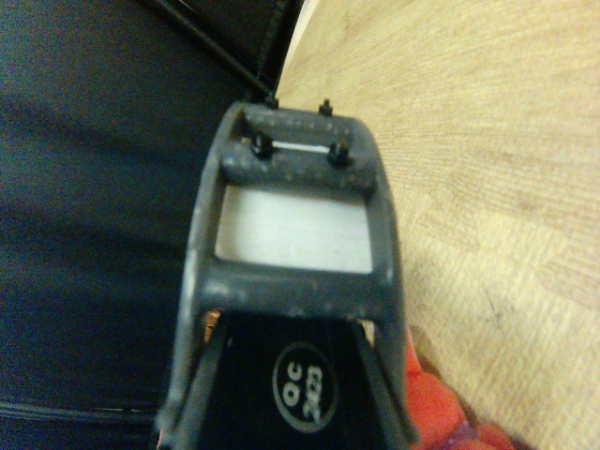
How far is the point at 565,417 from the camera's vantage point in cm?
7.8

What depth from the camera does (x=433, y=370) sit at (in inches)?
4.92

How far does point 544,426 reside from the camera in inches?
3.25

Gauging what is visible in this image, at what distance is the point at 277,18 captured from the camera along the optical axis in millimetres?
615
